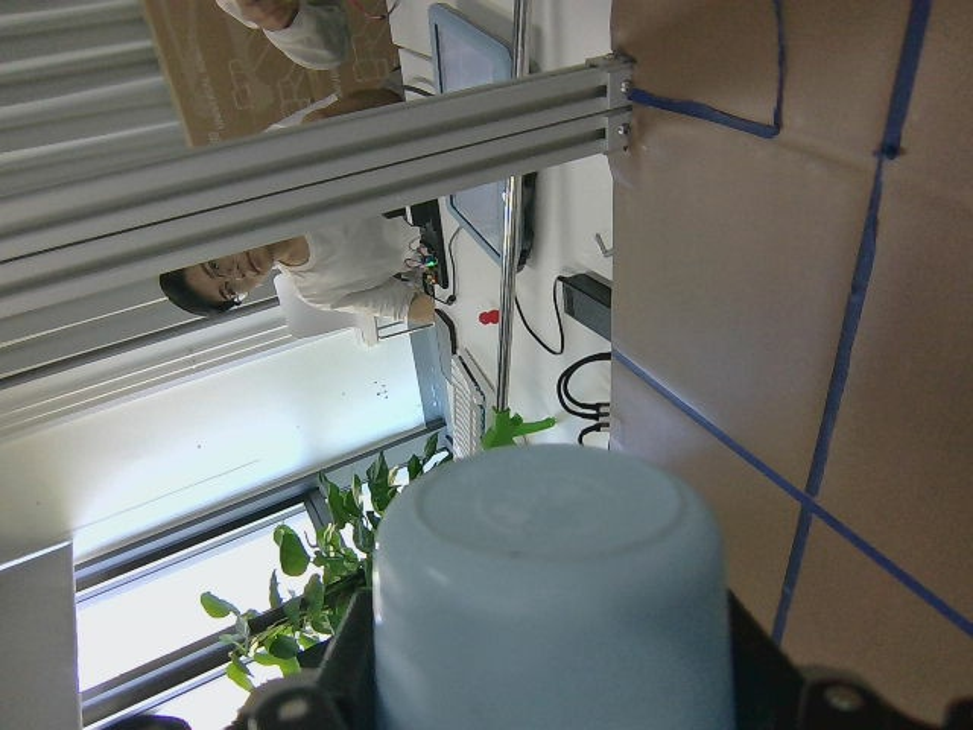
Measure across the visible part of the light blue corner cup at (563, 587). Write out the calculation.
Real size ≈ 5.3 cm
Edge pixels: (376, 587), (724, 587)
Size in the image = 724 - 376 = 348 px
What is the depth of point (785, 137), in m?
0.424
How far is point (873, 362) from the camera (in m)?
0.421
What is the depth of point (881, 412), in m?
0.428
